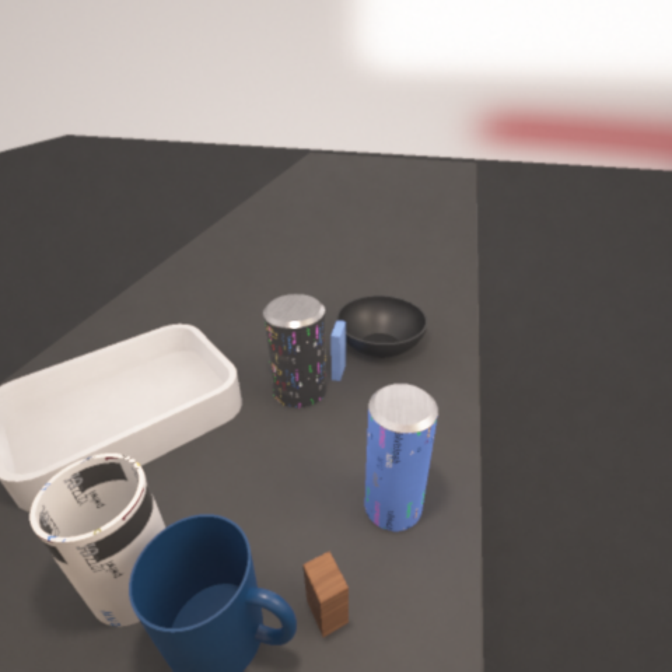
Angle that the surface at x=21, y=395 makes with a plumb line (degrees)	0
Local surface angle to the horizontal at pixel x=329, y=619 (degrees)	90
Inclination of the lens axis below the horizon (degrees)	35
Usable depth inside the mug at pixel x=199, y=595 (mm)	90
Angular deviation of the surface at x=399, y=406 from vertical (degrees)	90
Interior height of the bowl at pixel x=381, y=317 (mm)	45
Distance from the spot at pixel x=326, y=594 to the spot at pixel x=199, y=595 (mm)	116
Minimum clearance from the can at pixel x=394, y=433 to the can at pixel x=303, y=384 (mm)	131
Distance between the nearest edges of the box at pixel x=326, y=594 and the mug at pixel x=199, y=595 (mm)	18
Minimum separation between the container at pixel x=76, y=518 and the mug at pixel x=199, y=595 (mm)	14
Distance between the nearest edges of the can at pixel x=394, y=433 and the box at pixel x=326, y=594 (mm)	65
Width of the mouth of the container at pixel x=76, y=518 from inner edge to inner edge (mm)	62
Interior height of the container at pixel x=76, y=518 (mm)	106
